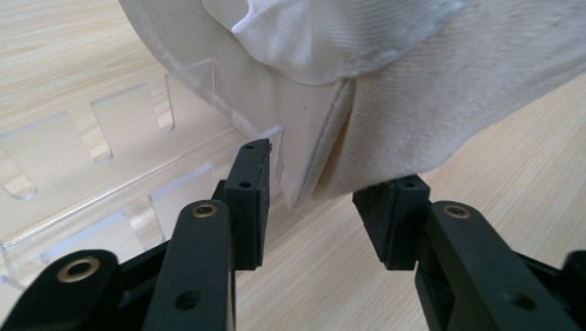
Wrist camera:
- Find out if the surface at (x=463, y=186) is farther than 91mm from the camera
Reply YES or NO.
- YES.
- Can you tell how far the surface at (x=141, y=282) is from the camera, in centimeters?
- 6.6cm.
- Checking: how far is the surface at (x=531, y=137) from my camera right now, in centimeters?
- 26.4cm.
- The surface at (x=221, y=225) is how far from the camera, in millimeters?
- 69mm.
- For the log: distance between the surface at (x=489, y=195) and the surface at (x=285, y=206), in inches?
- 6.1in.
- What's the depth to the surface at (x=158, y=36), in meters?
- 0.172m.
